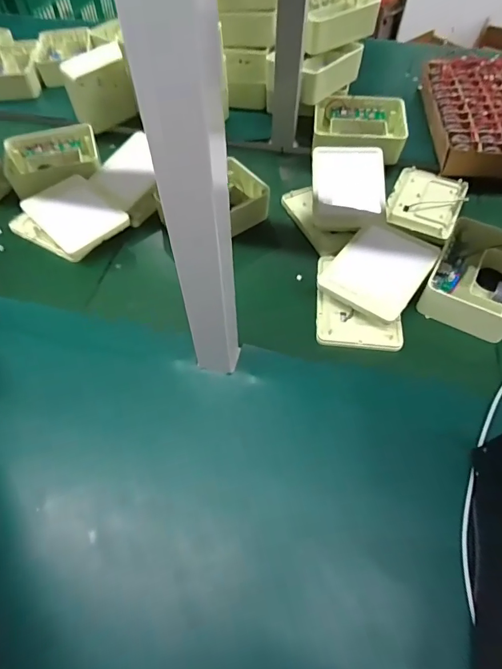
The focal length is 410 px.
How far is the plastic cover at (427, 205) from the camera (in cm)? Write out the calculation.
Edge pixels: (392, 191), (458, 216)
True size ~ 10.5 cm
Size in pixels = sqrt((458 - 392)**2 + (216 - 191)**2) = 71 px
Distance from the camera = focal length * true size / size in pixels = 410 * 10.5 / 71 = 60.6 cm
